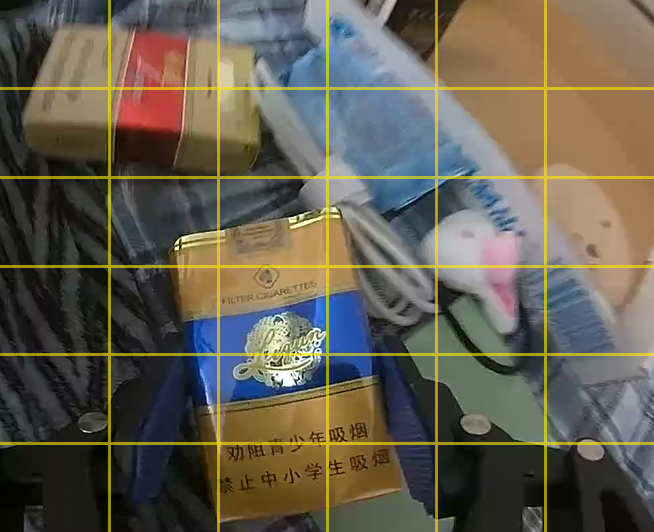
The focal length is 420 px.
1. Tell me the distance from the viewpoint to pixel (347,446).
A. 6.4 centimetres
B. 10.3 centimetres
B. 10.3 centimetres
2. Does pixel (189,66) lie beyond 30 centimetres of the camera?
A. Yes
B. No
B. No
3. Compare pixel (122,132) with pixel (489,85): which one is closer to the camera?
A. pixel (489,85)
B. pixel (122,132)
B. pixel (122,132)
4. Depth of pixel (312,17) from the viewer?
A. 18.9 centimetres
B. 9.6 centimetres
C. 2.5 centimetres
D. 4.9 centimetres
A. 18.9 centimetres
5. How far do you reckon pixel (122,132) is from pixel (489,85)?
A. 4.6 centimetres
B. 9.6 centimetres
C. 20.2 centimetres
C. 20.2 centimetres
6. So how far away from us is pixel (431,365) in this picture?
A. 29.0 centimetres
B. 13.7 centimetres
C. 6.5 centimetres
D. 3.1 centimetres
B. 13.7 centimetres
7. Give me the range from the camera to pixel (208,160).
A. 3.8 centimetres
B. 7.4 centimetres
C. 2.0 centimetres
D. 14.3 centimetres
D. 14.3 centimetres
